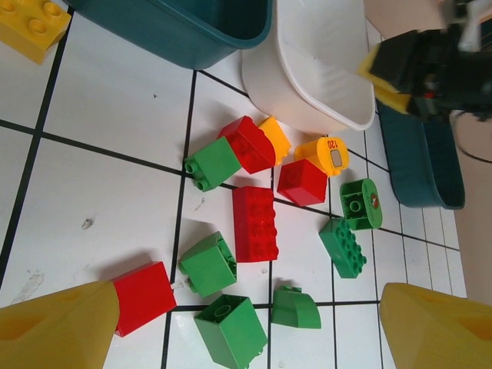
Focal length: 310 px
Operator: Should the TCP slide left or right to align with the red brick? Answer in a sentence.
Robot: To grasp the red brick, the jaws have to slide left.
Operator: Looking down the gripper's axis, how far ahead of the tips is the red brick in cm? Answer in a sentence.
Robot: The remaining forward travel before the fingers are even with the red brick is 6.8 cm.
